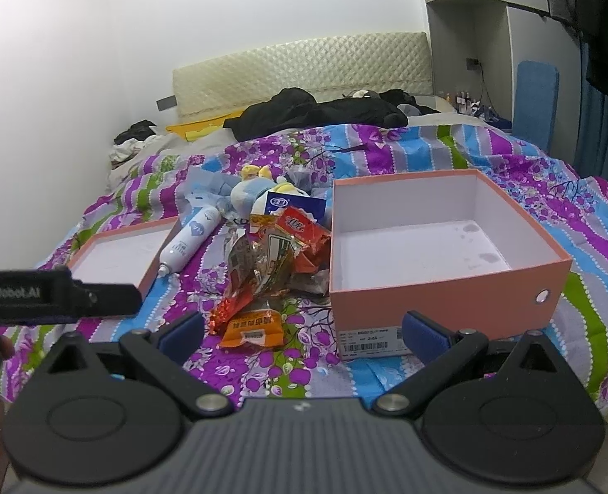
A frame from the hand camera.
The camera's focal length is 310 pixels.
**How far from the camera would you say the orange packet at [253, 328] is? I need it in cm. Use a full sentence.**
From the lens, the orange packet at [253, 328] is about 41.8 centimeters away.

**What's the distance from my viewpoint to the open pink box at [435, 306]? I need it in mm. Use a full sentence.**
The distance from the camera to the open pink box at [435, 306] is 312 millimeters.

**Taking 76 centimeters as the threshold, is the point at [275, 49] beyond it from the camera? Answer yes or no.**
yes

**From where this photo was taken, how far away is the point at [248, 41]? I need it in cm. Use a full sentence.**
The range from the camera to the point at [248, 41] is 177.0 centimeters.

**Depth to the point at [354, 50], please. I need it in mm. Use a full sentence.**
The estimated depth of the point at [354, 50] from the camera is 1735 millimeters.

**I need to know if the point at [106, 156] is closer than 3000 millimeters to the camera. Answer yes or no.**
yes

